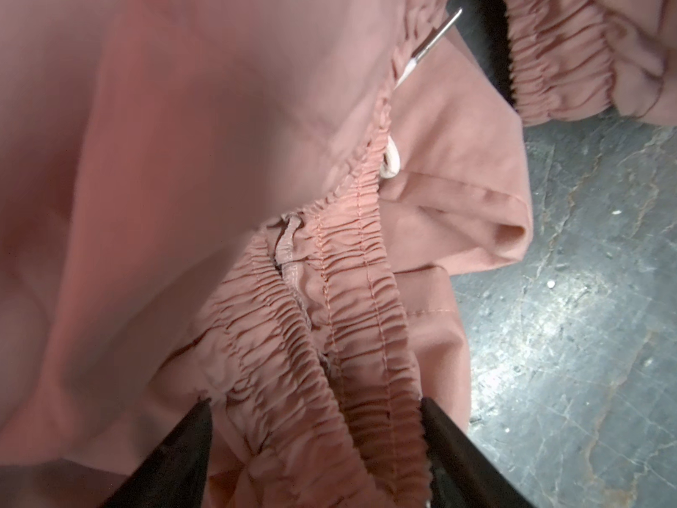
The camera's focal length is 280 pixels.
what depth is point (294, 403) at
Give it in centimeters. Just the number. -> 8.9
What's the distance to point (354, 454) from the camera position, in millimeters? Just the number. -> 79
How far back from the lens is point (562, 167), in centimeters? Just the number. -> 13.4
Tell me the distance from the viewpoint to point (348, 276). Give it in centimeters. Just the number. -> 11.2
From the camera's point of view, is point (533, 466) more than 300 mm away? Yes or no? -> no
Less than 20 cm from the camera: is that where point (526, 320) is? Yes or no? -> yes
